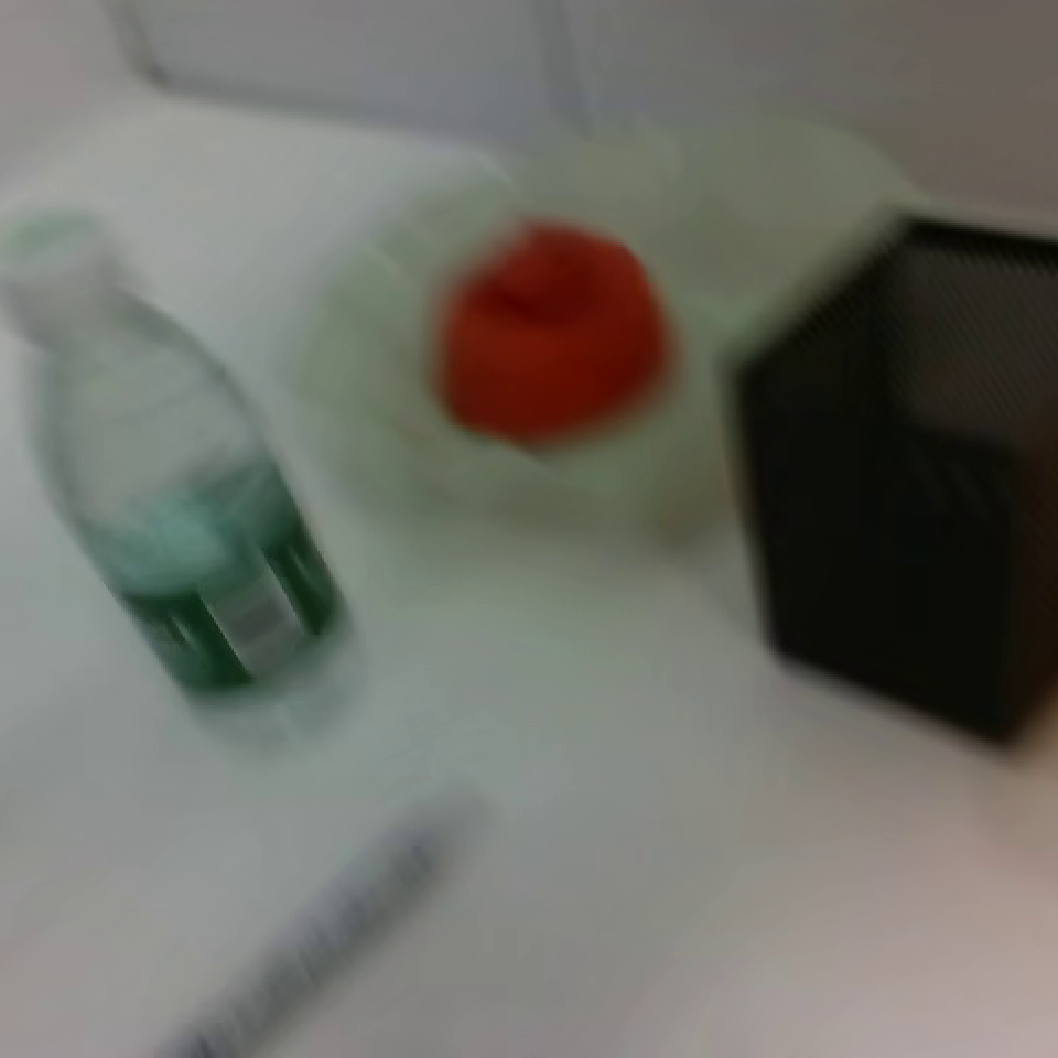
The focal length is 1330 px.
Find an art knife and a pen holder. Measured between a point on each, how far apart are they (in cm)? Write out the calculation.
Art knife: pixel (325, 929), depth ≈ 34.9 cm
Pen holder: pixel (918, 497), depth ≈ 30.0 cm
Difference in the image plane ≈ 17.5 cm
Depth difference = 34.9 - 30.0 = 4.9 cm
Total distance = √(difference in the image plane² + depth difference²) = √(17.5² + 4.9²) = 18.2 cm
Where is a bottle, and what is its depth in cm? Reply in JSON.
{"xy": [184, 523], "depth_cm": 35.5}
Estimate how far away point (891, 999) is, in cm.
29.4
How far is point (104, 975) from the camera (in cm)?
36.1
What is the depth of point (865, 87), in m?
0.508
